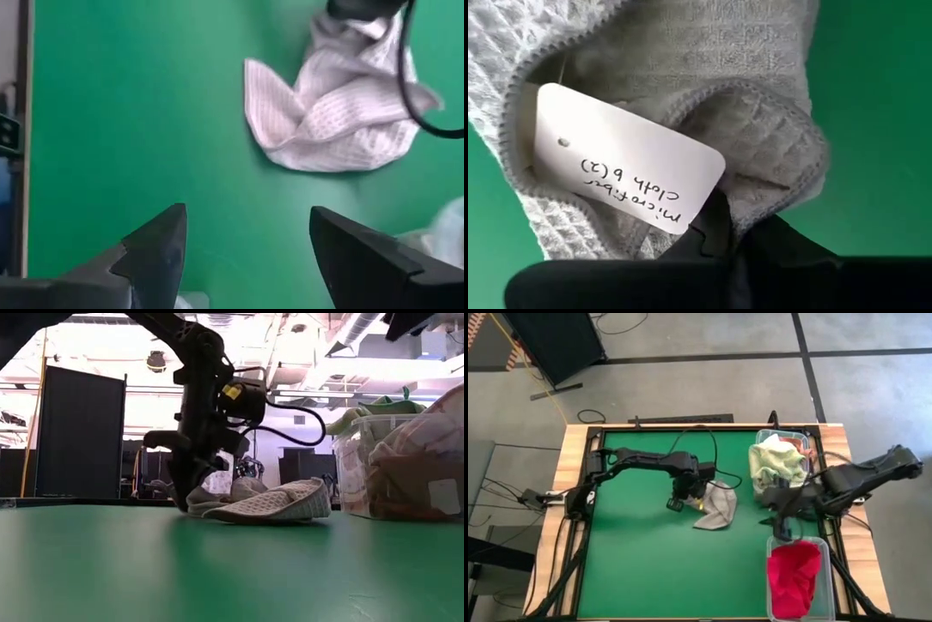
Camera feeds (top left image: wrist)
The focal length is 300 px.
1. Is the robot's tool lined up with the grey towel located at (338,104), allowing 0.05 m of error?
No.
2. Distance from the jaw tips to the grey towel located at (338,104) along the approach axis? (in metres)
About 0.235 m.
